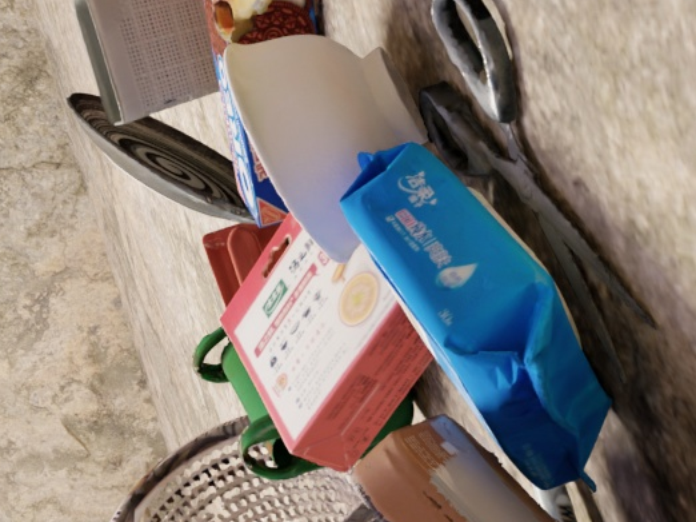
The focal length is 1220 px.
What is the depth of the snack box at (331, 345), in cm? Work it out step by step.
Edge pixels: (220, 230), (348, 470)
Physical size ≈ 14.9 cm
Size in pixels = √((348 - 220)² + (470 - 230)²) = 272 px
Depth = focal length · physical size / size in pixels = 1220 · 14.9 / 272 = 66.8 cm
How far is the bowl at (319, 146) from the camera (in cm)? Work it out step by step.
Edge pixels: (230, 44), (347, 259)
Physical size ≈ 11.6 cm
Size in pixels = √((347 - 230)² + (259 - 44)²) = 245 px
Depth = focal length · physical size / size in pixels = 1220 · 11.6 / 245 = 57.8 cm
